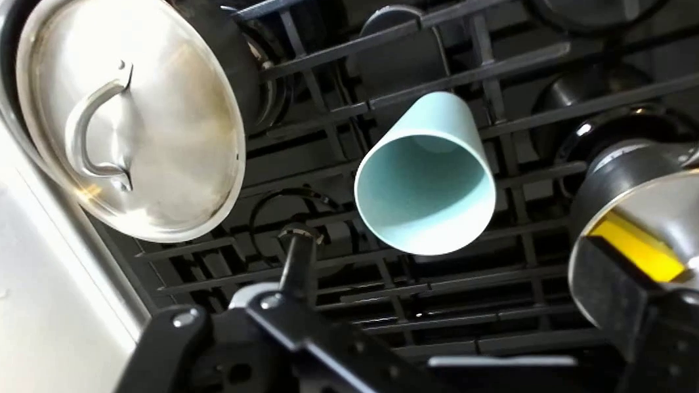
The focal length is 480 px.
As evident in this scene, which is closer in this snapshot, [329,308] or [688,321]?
[688,321]

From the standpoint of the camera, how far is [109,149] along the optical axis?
35.4 cm

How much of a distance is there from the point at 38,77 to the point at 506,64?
0.355 m

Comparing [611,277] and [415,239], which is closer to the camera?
[611,277]

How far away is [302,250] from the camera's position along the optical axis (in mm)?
144

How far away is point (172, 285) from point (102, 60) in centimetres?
37.9

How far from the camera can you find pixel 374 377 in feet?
0.274

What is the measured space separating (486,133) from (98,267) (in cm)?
50.9

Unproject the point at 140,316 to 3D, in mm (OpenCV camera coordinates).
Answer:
(-288, 166, 670)

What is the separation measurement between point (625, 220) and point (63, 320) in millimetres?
641

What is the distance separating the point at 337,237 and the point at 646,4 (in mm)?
348

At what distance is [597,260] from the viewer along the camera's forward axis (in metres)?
0.143

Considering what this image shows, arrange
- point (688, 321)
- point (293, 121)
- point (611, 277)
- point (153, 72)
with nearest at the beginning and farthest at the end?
point (688, 321), point (611, 277), point (153, 72), point (293, 121)

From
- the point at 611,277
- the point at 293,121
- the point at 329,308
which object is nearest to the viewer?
the point at 611,277

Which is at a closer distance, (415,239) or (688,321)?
(688,321)

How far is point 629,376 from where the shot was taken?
0.081 metres

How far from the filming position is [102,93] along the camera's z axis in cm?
31.7

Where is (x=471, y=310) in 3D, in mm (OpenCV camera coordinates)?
(134, 125, 525)

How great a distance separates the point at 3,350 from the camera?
546 mm

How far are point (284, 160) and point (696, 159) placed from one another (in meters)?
0.349

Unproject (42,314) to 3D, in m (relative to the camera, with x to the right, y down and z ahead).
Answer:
(-0.370, 0.143, 0.587)

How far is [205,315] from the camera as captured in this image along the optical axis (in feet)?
0.360

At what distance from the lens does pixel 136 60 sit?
1.059 ft
